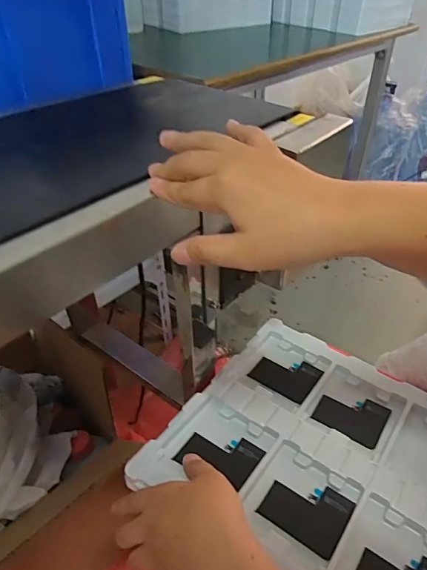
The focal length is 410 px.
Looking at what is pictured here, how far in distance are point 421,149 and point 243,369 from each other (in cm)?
170.7

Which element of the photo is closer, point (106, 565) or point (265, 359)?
point (265, 359)

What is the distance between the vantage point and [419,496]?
372 millimetres

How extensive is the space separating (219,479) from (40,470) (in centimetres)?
40.6

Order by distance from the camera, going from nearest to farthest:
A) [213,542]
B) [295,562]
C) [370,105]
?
[213,542], [295,562], [370,105]

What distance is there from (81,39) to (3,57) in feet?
0.39

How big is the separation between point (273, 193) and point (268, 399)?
0.959 feet

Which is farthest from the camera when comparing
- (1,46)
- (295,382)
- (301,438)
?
(1,46)

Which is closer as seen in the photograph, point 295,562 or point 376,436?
point 295,562

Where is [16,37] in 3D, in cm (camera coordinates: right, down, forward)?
(-23.9, -30.4, 56.1)

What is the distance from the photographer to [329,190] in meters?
0.25

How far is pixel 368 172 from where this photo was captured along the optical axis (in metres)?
1.87

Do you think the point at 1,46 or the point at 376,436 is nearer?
the point at 376,436

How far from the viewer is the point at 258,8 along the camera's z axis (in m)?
1.09

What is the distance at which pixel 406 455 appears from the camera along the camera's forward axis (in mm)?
412

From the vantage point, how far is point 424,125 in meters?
1.77

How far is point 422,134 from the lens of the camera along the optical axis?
69.58 inches

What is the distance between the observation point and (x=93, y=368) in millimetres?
608

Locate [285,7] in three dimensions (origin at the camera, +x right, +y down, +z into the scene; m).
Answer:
(0.195, -0.728, 1.122)

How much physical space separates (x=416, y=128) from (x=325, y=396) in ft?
5.52

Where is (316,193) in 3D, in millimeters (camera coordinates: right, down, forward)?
(62, -54, 245)

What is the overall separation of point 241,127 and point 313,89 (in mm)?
1611

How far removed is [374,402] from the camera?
46.8 cm
